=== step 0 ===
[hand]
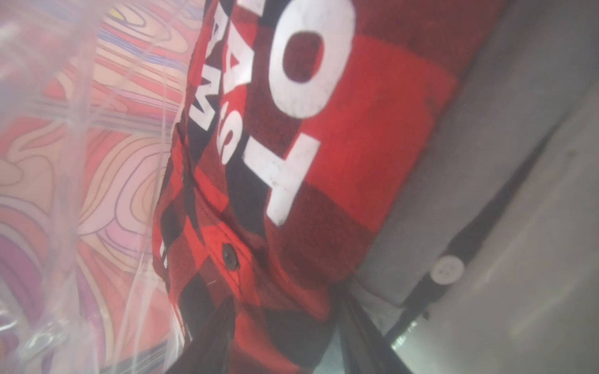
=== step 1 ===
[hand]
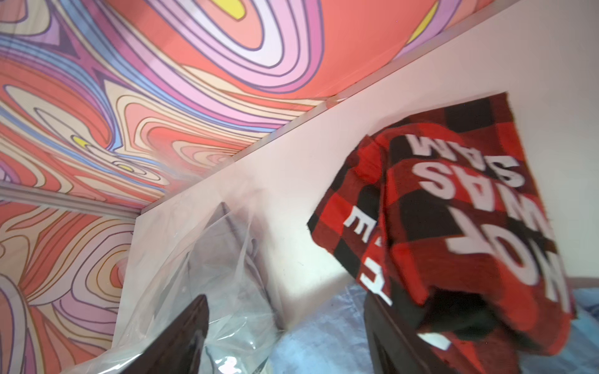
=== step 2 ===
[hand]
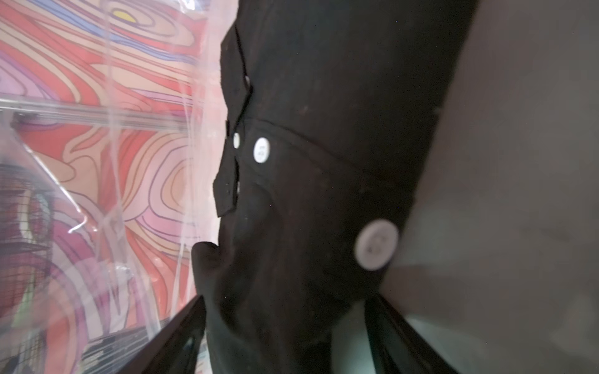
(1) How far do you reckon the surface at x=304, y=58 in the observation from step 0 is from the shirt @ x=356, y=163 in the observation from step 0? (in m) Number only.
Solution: 0.043
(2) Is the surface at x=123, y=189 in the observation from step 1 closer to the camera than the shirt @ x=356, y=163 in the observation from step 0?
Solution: No.
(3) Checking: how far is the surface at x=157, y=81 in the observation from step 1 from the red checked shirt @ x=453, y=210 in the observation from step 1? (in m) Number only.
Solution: 0.441
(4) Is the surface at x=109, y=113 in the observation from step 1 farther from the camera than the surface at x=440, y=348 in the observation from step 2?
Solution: Yes.
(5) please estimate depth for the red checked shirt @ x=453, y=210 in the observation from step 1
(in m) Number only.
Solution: 0.143
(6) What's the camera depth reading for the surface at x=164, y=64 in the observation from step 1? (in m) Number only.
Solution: 0.332
